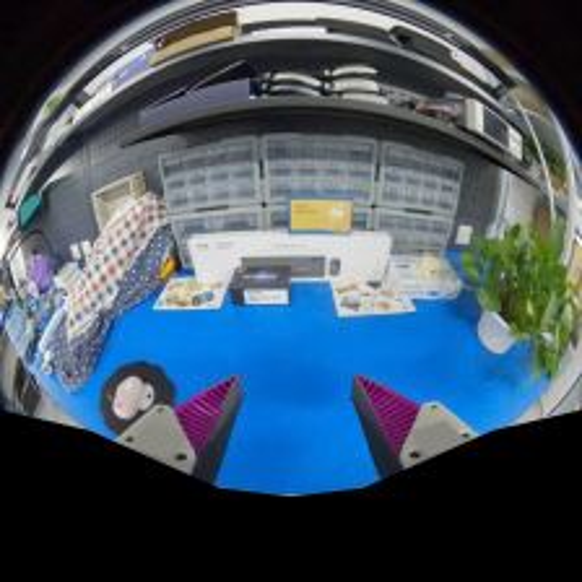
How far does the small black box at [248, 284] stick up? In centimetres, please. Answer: 5.6 centimetres
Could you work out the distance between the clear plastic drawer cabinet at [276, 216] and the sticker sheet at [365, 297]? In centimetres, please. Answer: 31.4 centimetres
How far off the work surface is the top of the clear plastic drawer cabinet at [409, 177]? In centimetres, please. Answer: 37.1 centimetres
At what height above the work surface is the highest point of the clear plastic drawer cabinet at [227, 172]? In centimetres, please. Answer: 37.0 centimetres
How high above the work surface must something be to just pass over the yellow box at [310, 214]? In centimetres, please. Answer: 22.7 centimetres
